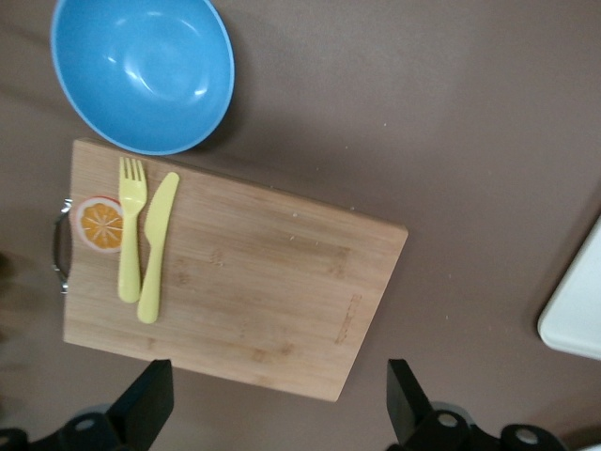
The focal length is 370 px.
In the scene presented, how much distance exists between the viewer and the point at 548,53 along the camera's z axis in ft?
1.043

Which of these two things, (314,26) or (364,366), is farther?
(364,366)

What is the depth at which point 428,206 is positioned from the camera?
370 millimetres

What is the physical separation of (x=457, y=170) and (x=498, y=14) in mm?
135

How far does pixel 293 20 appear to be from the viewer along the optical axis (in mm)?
307

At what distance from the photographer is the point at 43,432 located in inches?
19.12

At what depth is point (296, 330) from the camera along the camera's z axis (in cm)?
40.8

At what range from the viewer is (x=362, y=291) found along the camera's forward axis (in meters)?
0.390

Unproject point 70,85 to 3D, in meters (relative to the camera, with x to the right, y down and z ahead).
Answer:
(-0.180, -0.112, 0.279)

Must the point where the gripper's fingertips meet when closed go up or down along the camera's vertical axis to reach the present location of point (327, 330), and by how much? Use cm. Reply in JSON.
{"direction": "down", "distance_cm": 5.1}

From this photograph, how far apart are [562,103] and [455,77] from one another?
0.346 ft

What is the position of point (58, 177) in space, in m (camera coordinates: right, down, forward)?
(-0.242, -0.052, 0.356)

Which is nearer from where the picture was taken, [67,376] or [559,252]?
[559,252]

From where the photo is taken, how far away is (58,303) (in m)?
0.410

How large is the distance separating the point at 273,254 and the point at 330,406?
0.233 meters

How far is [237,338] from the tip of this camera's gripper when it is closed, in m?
0.264

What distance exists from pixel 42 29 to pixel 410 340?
47.9cm

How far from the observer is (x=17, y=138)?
1.124ft

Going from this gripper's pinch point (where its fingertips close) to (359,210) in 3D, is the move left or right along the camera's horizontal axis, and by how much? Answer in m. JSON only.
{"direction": "right", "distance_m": 0.067}

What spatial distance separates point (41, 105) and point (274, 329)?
0.317 m

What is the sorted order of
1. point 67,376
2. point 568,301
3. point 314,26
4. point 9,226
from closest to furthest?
1. point 314,26
2. point 9,226
3. point 568,301
4. point 67,376

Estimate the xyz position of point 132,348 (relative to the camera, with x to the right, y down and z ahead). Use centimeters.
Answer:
(-19.7, 13.7, 41.8)

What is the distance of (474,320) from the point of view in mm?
422

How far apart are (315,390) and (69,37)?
0.425 metres

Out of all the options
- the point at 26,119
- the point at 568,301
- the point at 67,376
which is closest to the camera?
the point at 26,119

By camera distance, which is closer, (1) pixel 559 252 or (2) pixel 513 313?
(1) pixel 559 252

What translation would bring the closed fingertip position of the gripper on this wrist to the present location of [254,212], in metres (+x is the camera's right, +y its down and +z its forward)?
(-0.038, -0.079, 0.193)
